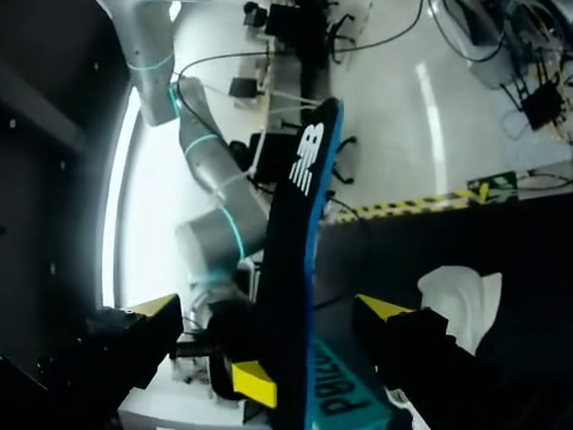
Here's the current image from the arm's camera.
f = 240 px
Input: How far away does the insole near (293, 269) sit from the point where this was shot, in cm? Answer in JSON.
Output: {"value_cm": 12.5}
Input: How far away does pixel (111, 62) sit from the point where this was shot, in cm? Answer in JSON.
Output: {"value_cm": 229.6}
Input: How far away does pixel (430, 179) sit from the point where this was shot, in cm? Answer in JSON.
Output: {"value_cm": 120.4}
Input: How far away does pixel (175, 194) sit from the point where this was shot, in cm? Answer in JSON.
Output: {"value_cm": 282.3}
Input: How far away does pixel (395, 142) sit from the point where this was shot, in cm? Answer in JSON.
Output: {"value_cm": 153.1}
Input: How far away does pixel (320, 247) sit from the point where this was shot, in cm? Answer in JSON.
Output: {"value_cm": 81.1}
